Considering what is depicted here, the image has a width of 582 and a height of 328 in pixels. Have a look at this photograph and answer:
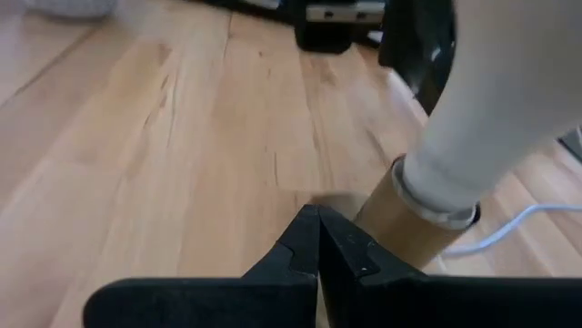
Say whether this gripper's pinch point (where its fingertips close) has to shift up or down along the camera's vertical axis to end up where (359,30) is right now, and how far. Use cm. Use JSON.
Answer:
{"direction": "up", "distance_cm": 10.8}

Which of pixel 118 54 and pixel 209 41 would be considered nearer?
pixel 118 54

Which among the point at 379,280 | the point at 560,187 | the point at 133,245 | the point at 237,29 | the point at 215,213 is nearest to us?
the point at 379,280

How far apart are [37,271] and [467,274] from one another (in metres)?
0.244

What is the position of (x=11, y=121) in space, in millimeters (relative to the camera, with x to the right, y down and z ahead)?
(-181, -29, 186)

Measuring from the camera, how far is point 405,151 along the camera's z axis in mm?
282

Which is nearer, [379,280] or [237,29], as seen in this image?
[379,280]

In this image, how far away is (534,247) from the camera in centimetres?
23.3

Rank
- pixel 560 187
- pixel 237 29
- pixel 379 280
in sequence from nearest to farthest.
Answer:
1. pixel 379 280
2. pixel 560 187
3. pixel 237 29

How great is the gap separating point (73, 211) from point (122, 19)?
10.07 inches

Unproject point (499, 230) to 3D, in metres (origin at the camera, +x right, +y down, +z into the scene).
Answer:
(0.168, 0.051, 0.237)

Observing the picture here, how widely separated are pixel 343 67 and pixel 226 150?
9.12 inches

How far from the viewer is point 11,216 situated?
0.147 meters

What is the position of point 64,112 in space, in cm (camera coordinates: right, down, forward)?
(-16.0, -3.8, 20.3)

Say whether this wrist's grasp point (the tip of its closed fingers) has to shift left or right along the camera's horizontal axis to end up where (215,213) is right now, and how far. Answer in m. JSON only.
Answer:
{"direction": "left", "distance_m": 0.058}

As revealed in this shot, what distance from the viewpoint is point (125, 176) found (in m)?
0.180

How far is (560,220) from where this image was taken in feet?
0.887

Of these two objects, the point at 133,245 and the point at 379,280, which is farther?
the point at 133,245

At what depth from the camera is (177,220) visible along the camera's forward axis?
0.169 m

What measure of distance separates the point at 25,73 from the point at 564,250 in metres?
0.450

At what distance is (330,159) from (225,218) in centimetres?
10.4

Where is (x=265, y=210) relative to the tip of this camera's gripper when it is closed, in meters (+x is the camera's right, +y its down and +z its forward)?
(-0.028, 0.009, 0.081)

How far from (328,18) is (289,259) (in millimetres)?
165

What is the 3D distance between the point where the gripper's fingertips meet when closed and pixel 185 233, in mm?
91

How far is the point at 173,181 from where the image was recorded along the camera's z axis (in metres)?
0.187

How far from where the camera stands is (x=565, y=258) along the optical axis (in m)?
0.234

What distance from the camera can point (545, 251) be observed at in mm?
234
